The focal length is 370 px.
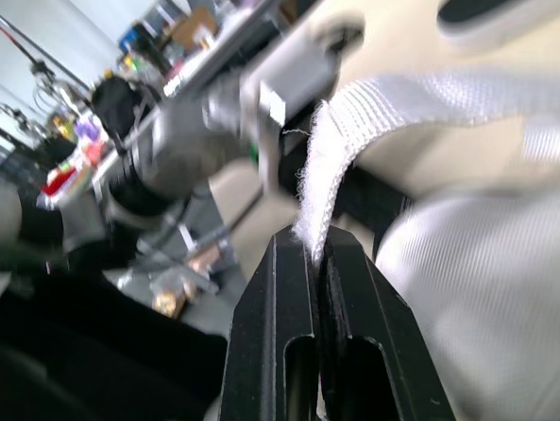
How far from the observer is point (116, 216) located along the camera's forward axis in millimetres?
314

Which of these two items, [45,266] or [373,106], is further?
[45,266]

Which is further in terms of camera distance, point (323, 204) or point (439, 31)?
point (439, 31)

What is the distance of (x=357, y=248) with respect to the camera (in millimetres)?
76

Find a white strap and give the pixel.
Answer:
(432, 99)

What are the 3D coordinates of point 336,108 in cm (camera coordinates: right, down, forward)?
(1.3, -2.4, 8.5)

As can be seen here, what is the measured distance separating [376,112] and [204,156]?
207mm

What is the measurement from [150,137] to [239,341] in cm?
24.9

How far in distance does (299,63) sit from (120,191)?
0.21 meters

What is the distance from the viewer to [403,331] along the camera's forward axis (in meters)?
0.06

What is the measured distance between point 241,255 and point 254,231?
0.085 ft

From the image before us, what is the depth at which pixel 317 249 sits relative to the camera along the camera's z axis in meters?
0.08

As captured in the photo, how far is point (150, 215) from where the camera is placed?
12.50 inches

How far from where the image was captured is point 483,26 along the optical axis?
0.28m

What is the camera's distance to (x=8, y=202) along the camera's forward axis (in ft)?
0.94

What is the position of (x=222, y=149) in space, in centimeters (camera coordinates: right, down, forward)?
(-4.2, -4.3, 26.7)

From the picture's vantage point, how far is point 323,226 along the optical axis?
7.8cm

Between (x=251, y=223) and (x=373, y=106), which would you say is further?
(x=251, y=223)
